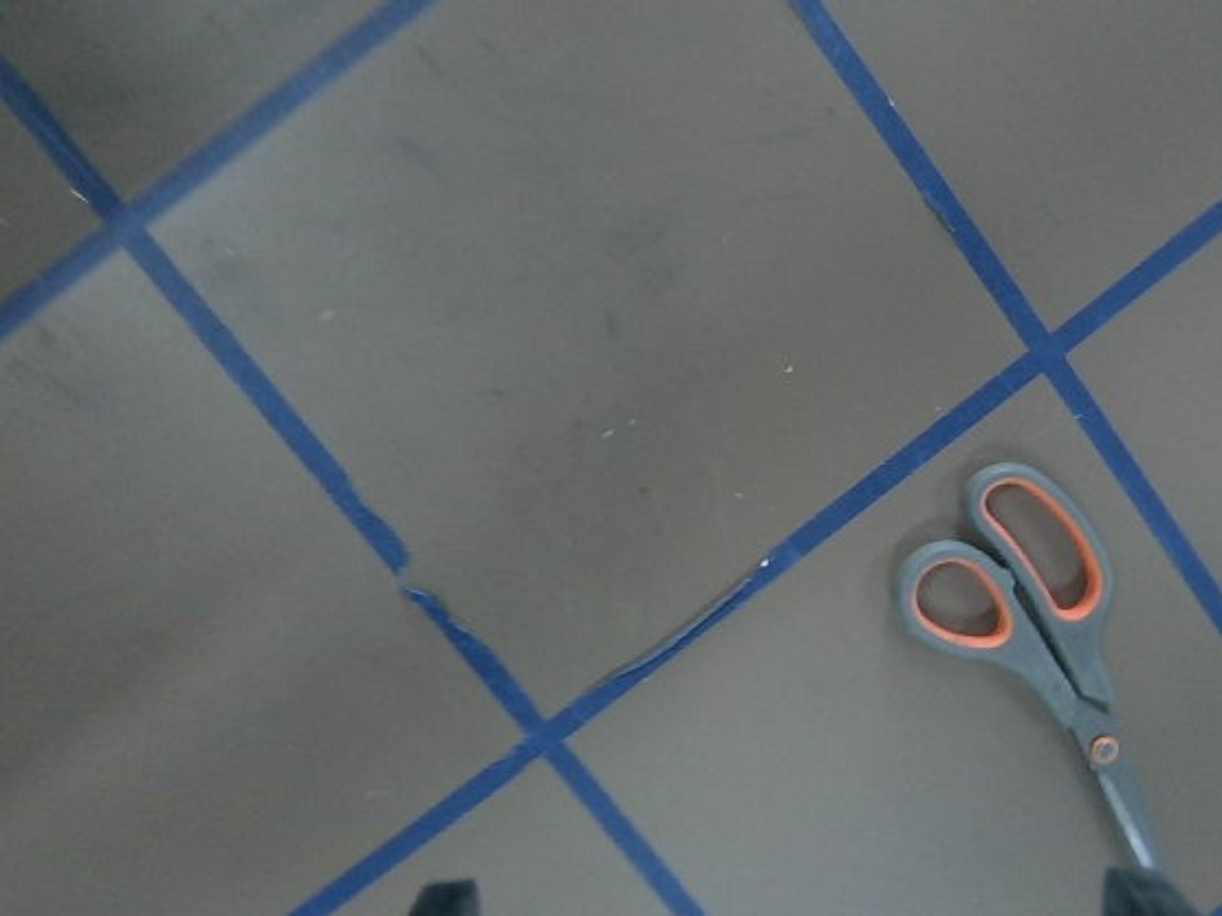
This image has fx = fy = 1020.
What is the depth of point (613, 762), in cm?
39.6
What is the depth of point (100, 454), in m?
0.367
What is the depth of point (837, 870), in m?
0.409
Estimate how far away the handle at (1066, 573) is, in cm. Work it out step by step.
Physical size ≈ 3.6 cm
Edge pixels: (1026, 598), (1105, 549)
Size in pixels = sqrt((1105 - 1026)^2 + (598 - 549)^2) = 93 px
Distance from the camera = focal length * physical size / size in pixels = 1020 * 3.6 / 93 = 39.5 cm
